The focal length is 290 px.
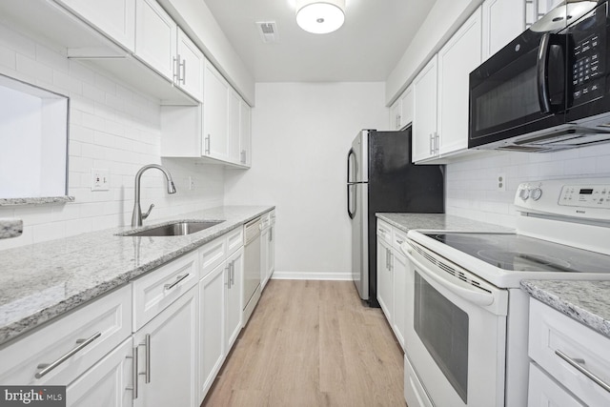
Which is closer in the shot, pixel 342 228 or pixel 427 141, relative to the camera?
pixel 427 141

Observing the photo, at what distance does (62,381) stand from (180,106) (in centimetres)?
196

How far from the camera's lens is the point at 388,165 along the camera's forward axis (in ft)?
8.93

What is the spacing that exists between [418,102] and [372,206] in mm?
1005

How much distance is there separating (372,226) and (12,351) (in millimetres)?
2510

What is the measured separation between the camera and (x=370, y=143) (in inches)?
107

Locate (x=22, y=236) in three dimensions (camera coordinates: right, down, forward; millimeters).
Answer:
(-1128, 133, 1144)

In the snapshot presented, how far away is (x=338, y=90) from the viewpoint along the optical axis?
368 centimetres

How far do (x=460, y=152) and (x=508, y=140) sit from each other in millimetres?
663

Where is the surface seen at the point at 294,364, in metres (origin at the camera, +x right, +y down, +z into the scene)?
(-0.07, 1.06, 1.89)

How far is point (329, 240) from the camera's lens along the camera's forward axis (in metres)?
3.71

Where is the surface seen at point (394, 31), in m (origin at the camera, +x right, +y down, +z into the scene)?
(0.79, -1.52, 2.53)

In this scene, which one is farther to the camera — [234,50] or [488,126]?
[234,50]

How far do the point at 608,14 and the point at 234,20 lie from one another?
2354mm

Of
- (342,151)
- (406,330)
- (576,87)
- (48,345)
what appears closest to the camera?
(48,345)

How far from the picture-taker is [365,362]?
1.92 metres

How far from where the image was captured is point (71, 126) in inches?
53.8

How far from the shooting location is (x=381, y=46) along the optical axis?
2.79 m

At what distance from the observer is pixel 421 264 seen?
1.34 metres

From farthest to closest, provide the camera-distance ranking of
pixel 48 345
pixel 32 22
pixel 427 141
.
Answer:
1. pixel 427 141
2. pixel 32 22
3. pixel 48 345

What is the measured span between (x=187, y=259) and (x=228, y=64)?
2090mm

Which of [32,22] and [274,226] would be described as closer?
[32,22]

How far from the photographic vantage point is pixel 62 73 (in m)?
1.31
